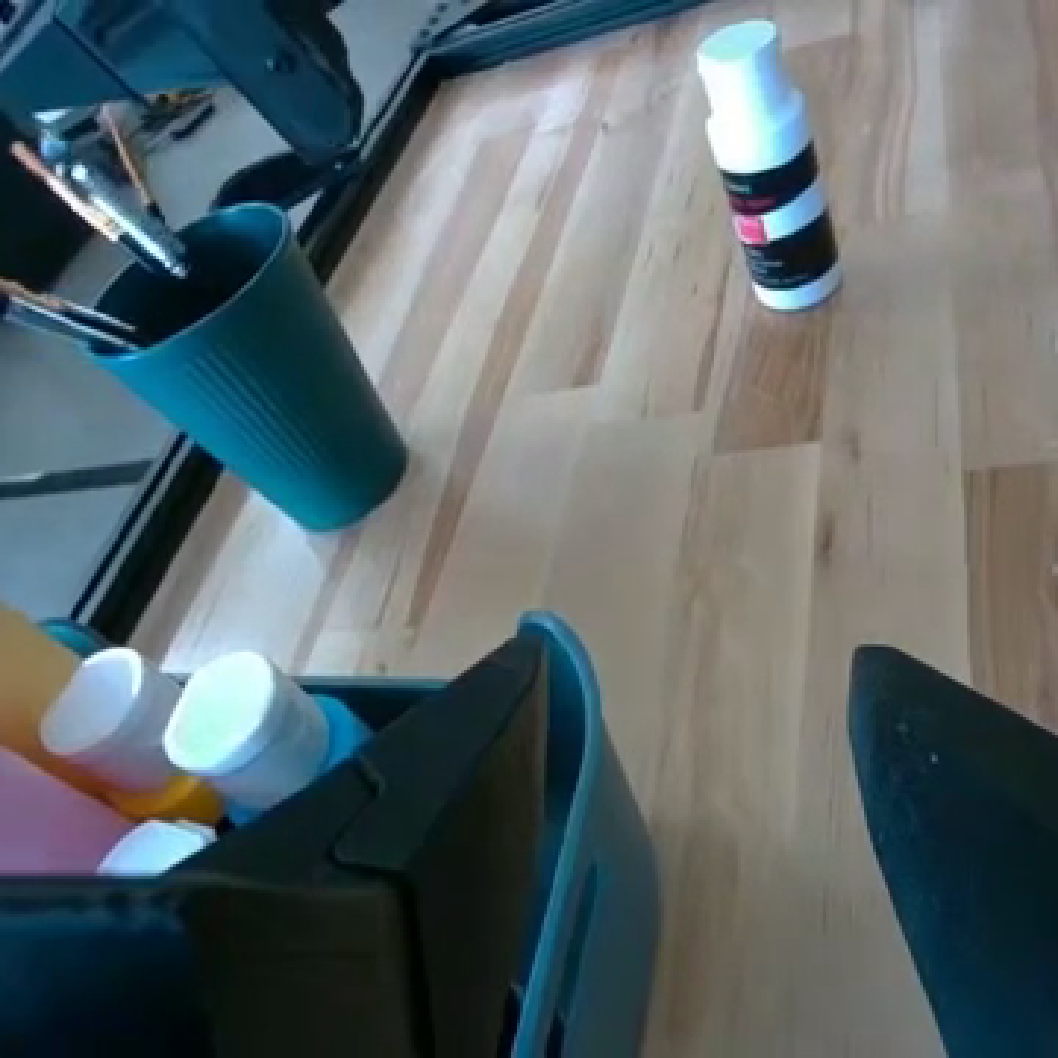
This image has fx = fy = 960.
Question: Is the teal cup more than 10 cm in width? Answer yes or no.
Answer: no

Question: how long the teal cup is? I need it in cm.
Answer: 10.4 cm

